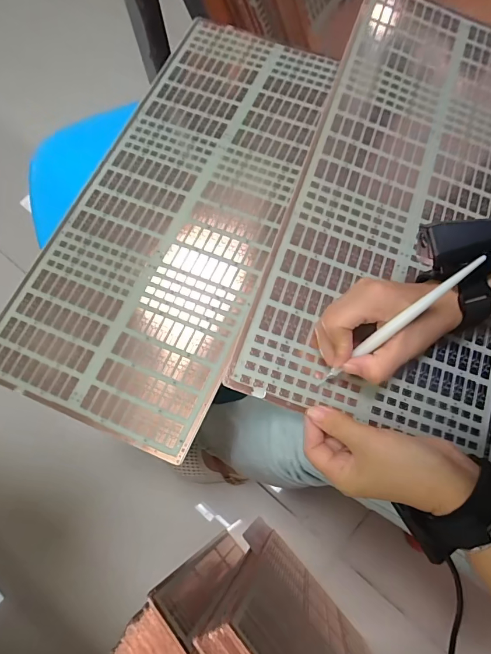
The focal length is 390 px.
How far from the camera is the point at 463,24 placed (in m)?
0.496

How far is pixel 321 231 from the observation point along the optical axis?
380 mm

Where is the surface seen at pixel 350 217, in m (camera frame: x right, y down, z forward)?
(0.105, -0.104, 0.389)

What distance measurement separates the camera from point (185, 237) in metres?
0.442

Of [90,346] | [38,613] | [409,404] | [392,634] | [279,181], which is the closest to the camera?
[409,404]

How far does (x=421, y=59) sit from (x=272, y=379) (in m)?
0.416

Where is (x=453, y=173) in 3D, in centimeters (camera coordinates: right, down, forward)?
(22.2, -15.9, 41.8)

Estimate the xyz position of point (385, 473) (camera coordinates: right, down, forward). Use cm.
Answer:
(10.4, 10.8, 26.6)

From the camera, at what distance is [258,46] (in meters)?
0.547

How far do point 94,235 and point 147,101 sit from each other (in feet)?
0.630

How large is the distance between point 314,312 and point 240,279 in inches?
3.95

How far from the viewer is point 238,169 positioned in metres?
0.471

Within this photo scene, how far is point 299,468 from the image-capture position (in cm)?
36.2

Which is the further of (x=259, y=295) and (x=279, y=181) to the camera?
(x=279, y=181)

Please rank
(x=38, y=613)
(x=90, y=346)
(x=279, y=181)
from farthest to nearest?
(x=38, y=613) > (x=279, y=181) > (x=90, y=346)

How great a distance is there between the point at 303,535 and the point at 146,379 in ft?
1.691

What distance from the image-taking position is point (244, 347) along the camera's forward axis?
334 mm

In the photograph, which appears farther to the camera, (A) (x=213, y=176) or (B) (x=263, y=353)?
(A) (x=213, y=176)

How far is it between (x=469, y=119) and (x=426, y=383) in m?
0.314

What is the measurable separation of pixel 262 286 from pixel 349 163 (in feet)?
0.540

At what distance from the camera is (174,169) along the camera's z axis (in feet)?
1.575

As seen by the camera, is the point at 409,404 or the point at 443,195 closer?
the point at 409,404

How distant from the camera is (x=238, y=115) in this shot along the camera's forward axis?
1.649ft
